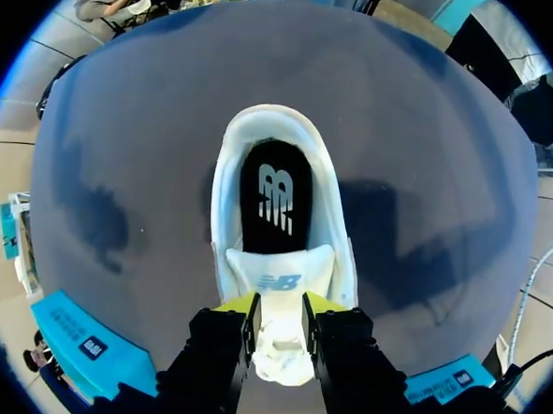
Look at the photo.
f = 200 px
Can you tell how far the surface at (174, 246) is from the camera, in metres? Digits only. Answer: 0.217
How far is the surface at (431, 200) from where the picture was taken, in metres? Digits only. Answer: 0.199
Check whether the distance from the camera to the surface at (167, 115) is below 0.1 metres. Reply YES or NO. Answer: NO.
So how far is the surface at (391, 208) from the surface at (431, 200), in metres? Digits only. Answer: 0.068
